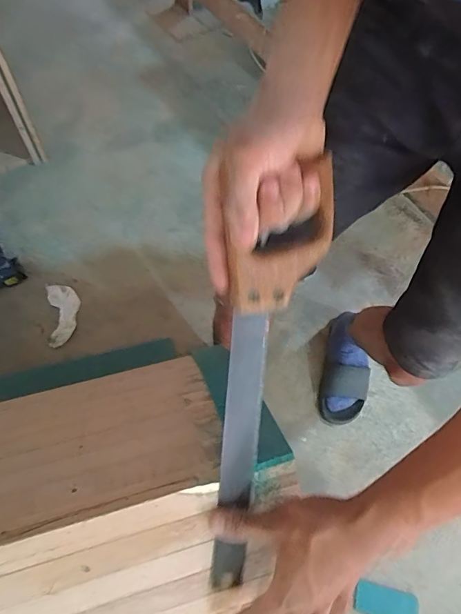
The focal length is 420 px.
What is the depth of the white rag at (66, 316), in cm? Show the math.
Edge pixels: (55, 284), (59, 347)
True size ≈ 16.2 cm
Size in pixels = √((59 − 55)² + (347 − 284)²) = 63 px
Distance from the camera = focal length × true size / size in pixels = 420 × 16.2 / 63 = 108.0 cm
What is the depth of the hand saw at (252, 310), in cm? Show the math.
Edge pixels: (326, 153), (211, 586)
True size ≈ 37.5 cm
Size in pixels = √((326 − 211)² + (586 − 153)²) = 448 px
Distance from the camera = focal length × true size / size in pixels = 420 × 37.5 / 448 = 35.2 cm
